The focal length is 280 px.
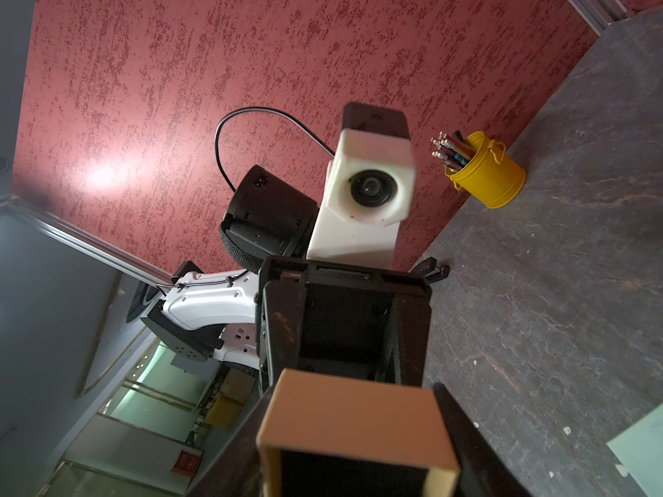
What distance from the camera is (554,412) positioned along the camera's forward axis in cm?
29.3

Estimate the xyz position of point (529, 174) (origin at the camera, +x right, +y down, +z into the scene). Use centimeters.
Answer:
(37.2, -12.8, 49.2)

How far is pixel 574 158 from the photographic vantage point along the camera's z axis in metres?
0.42

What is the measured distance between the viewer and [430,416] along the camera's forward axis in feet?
0.24

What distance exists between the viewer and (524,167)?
0.51 m

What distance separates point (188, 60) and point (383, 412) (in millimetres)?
715

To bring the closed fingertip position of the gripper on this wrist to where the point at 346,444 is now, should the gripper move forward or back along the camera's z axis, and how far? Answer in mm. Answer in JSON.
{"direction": "back", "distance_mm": 31}

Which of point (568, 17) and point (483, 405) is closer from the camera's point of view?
point (483, 405)

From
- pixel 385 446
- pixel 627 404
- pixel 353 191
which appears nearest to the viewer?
pixel 385 446

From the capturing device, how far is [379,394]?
0.08m

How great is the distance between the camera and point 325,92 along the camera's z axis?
589 mm

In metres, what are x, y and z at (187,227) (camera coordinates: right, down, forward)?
(-0.370, -0.050, 0.752)

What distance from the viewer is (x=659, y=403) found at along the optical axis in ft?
0.74

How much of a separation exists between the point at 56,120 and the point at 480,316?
3.106ft

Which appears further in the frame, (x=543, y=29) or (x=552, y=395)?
(x=543, y=29)

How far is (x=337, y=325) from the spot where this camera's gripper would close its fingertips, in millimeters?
63

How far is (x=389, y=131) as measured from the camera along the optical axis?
0.11m

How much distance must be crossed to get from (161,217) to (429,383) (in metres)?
0.72

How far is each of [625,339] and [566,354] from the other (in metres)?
0.06

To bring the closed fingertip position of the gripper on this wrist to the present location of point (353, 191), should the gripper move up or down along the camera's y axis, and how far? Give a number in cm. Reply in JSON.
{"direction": "up", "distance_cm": 7.2}

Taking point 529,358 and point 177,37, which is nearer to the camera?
point 529,358

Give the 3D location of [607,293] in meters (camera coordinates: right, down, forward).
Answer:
(0.315, 0.048, 0.295)

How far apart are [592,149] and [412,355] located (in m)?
0.49

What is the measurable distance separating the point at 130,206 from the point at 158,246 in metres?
0.11

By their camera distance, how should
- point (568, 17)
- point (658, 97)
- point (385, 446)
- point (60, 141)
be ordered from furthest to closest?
point (60, 141), point (568, 17), point (658, 97), point (385, 446)

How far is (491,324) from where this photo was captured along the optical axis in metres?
0.42

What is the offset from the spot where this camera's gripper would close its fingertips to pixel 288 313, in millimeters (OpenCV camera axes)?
(-28, -21, 37)
